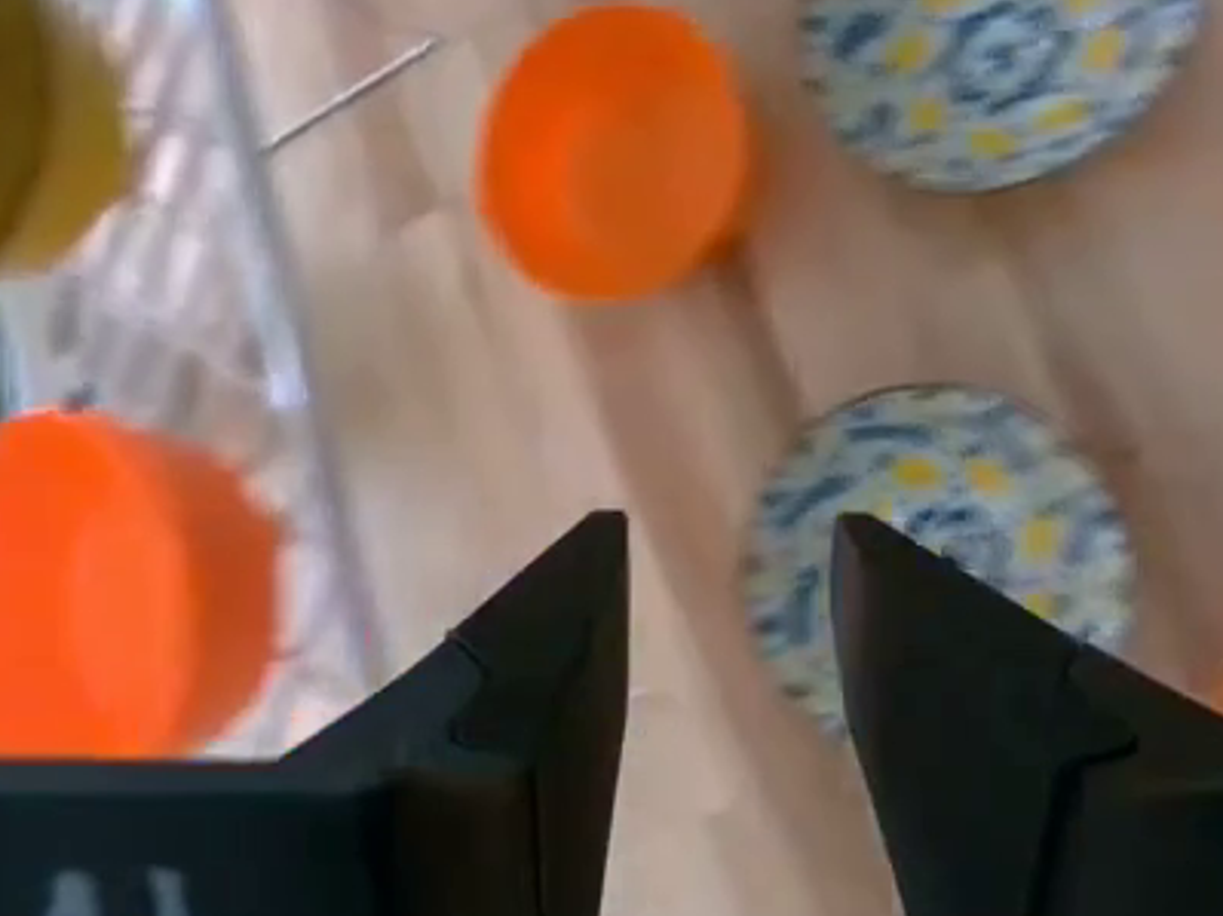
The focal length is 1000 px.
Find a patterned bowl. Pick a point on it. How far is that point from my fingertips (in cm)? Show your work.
Where the fingertips would meet: pixel (746, 567), depth ≈ 11.0 cm
Patterned bowl: pixel (1003, 1), depth ≈ 35.8 cm
Forward = object depth − fingertip depth = 35.8 − 11.0 = 24.8 cm
Right of the fingertips ≈ 11.6 cm
Down from the fingertips ≈ -16.1 cm
Straight-line distance = √(forward² + right² + down²) = √(24.8² + 11.6² + (-16.1)²) = 31.8 cm
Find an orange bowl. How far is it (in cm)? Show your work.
Position in the image: (617, 127)
Edge pixels: (614, 7), (614, 298)
Size in pixels = 298 − 7 = 291 px
Real size ≈ 11.6 cm
Depth = focal length × real size / size in pixels = 1000 × 11.6 / 291 = 39.9 cm
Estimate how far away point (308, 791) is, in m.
0.034
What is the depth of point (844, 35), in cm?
35.3
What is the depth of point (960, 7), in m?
0.363
